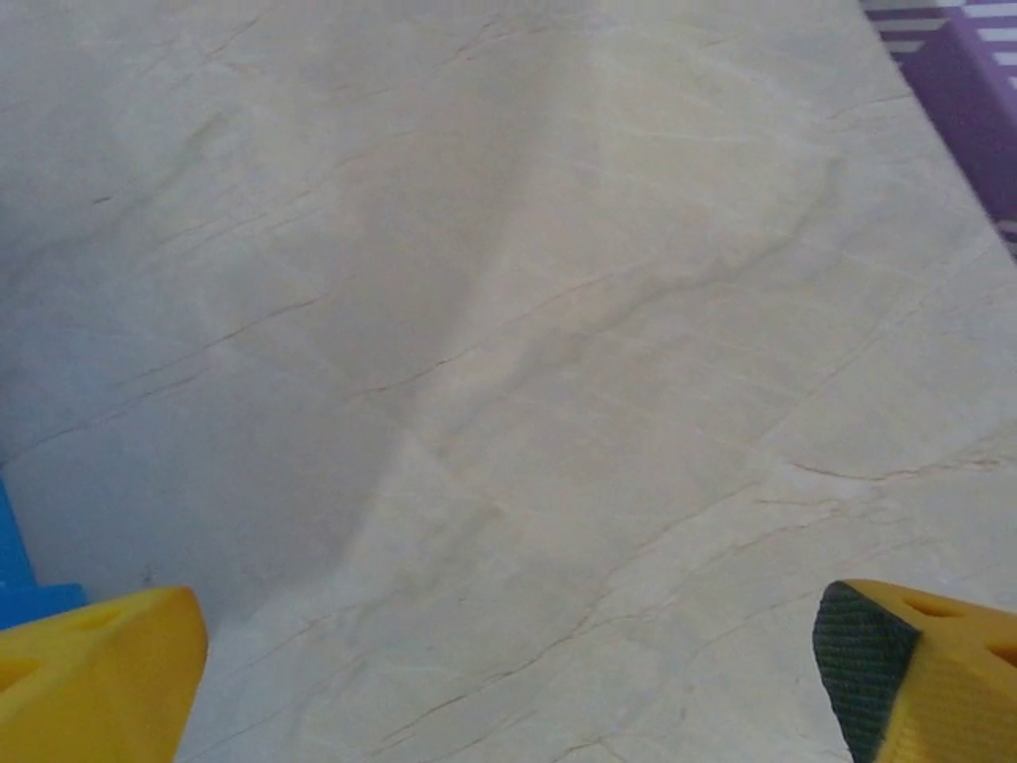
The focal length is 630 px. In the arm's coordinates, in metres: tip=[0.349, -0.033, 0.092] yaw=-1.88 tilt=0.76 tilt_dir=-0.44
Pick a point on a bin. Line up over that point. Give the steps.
Bin: at (24, 588)
Spot straight below the gripper: (475, 600)
Gap right in the image ~ -0.106 m
Gap up in the image ~ 0.004 m
Image right, in the arm's axes = (cos(yaw), sin(yaw)) = (cos(-1.88), sin(-1.88)) = (-0.304, -0.953)
Image up, in the arm's axes = (-sin(yaw), cos(yaw)) = (0.953, -0.304)
Move = gap right * image right + gap up * image up = -0.106 * (-0.304, -0.953) + 0.004 * (0.953, -0.304) = (0.036, 0.100) m
Goal = tip + move = (0.349, -0.033) + (0.036, 0.100) = (0.385, 0.067) m
Distance to move = sqrt(0.036**2 + 0.100**2) = 0.106 m
Lined up before moving (within 0.02 m)? 0.106 >= 0.02, so no
